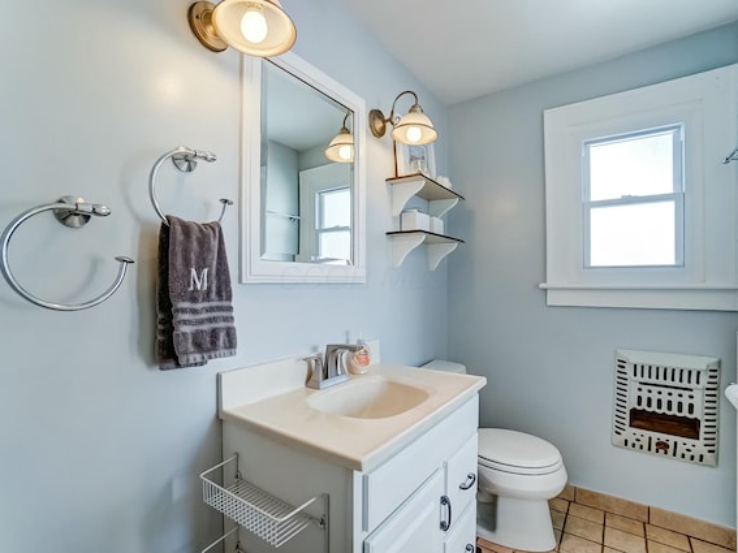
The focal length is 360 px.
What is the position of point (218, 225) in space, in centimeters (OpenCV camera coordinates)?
(-41, -14, 98)

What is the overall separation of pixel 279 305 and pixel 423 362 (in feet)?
3.83

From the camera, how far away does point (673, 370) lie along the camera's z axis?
1.80 metres

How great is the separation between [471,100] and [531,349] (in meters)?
1.59

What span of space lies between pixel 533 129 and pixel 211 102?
1832mm

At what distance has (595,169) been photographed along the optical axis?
2025 mm

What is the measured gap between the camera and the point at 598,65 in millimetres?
1989

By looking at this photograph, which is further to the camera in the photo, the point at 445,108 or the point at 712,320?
the point at 445,108

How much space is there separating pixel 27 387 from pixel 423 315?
175 centimetres

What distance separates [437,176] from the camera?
216 centimetres

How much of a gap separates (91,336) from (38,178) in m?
0.35

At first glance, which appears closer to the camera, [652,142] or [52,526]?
[52,526]

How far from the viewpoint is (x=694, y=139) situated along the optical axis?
69.2 inches

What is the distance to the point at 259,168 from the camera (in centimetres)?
117

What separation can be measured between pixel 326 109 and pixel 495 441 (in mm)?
1728

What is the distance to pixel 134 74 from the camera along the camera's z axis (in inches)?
34.5

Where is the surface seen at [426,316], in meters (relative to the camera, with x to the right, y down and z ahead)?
(0.34, 0.24, 2.18)

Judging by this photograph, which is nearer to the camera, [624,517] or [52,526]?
[52,526]

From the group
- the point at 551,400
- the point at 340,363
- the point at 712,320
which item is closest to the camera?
the point at 340,363

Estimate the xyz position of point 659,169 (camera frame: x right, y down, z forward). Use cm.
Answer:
(147, -54, 187)

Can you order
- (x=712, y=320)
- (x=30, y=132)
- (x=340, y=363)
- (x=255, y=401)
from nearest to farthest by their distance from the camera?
1. (x=30, y=132)
2. (x=255, y=401)
3. (x=340, y=363)
4. (x=712, y=320)

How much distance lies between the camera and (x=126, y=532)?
857 millimetres

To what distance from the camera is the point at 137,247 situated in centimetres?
88
